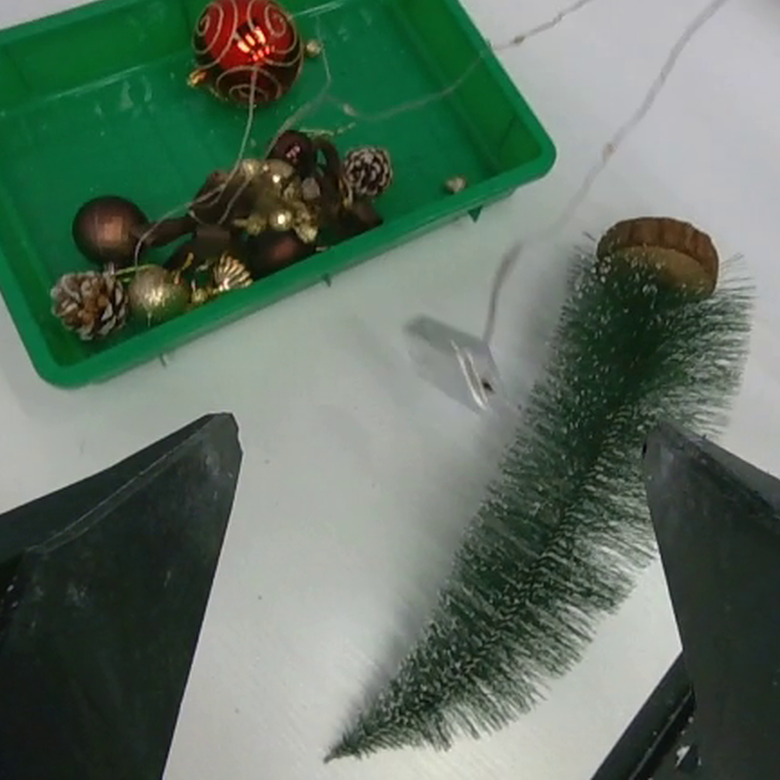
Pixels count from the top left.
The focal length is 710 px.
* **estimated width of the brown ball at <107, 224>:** 1.7 inches
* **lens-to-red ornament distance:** 19.0 inches
